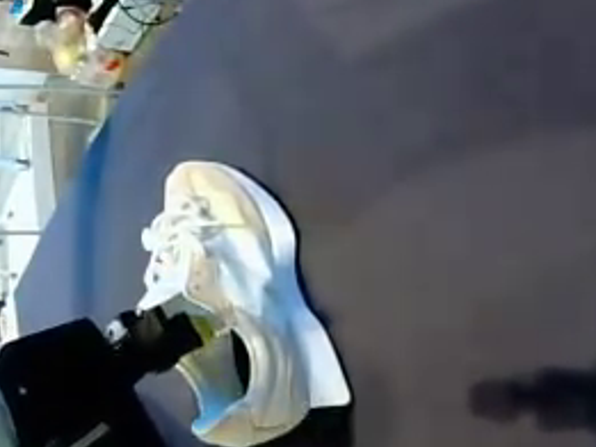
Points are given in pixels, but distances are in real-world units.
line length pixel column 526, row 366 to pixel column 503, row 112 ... 17 centimeters
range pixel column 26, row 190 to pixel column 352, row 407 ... 342 centimeters
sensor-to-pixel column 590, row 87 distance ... 27 centimeters
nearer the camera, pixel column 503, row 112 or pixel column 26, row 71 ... pixel column 503, row 112
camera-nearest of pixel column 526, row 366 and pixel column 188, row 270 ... pixel column 526, row 366
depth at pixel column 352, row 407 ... 37 centimeters
